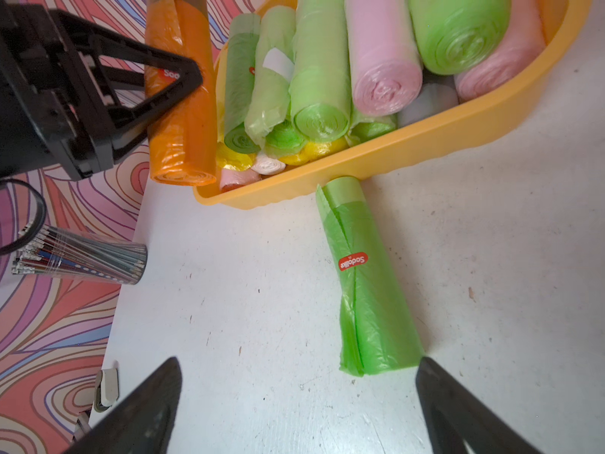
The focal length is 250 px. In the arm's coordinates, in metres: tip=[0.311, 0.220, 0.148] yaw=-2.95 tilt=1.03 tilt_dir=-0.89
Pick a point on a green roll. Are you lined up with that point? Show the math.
Green roll: at (371, 296)
Spot straight below the gripper: (391, 359)
Error right in the image ≈ -0.009 m
Error up in the image ≈ 0.038 m
Image right, in the arm's axes = (cos(yaw), sin(yaw)) = (cos(-2.95), sin(-2.95)) = (-0.982, -0.190)
Image up, in the arm's axes = (-sin(yaw), cos(yaw)) = (0.190, -0.982)
Move = error right · image right + error up · image up = -0.009 · (-0.982, -0.190) + 0.038 · (0.190, -0.982) = (0.016, -0.036) m
Goal = tip + move = (0.311, 0.220) + (0.016, -0.036) = (0.327, 0.184) m
Length of the move = √(0.016² + (-0.036)²) = 0.039 m
Lined up (within 0.02 m)? 0.039 ≥ 0.02, so no
